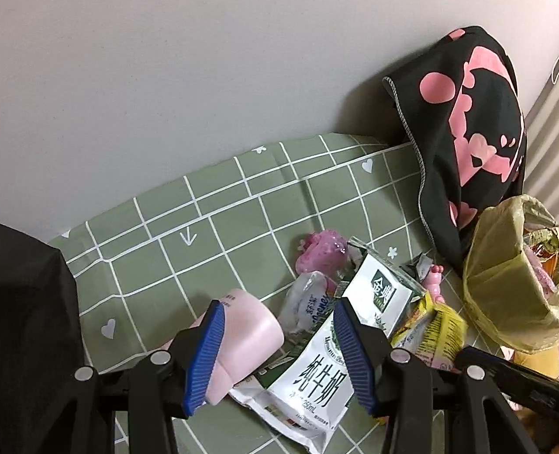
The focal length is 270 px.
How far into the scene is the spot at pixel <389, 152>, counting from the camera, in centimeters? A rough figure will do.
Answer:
~27 centimeters
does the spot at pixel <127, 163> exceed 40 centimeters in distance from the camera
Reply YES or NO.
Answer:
NO
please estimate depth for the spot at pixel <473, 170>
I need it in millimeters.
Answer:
~294 millimeters
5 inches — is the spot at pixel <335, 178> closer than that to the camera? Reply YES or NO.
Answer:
NO
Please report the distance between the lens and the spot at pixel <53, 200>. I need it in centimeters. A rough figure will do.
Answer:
~15 centimeters
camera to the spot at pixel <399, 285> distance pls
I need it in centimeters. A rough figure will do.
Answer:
~20 centimeters
